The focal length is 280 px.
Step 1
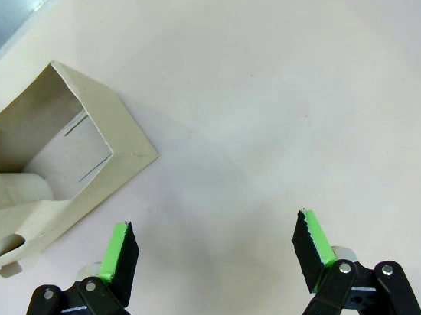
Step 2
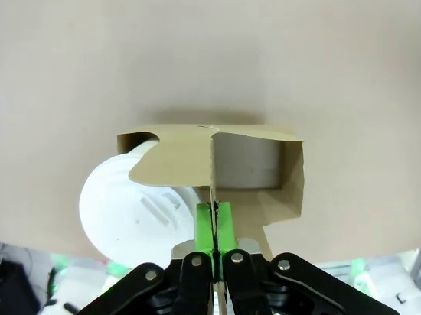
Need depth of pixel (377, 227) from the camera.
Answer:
Its depth is about 45.2 cm.
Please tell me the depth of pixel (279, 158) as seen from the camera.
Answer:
Roughly 41.9 cm.
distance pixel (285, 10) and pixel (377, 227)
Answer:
About 41.5 cm.
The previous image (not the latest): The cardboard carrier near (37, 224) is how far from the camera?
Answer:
The depth is 17.2 cm.
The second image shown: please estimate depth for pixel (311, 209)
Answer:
Depth: 44.4 cm.
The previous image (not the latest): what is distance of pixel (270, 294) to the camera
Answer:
Estimated at 22.8 cm.
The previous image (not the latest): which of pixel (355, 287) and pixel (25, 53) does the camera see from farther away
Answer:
It's pixel (25, 53).
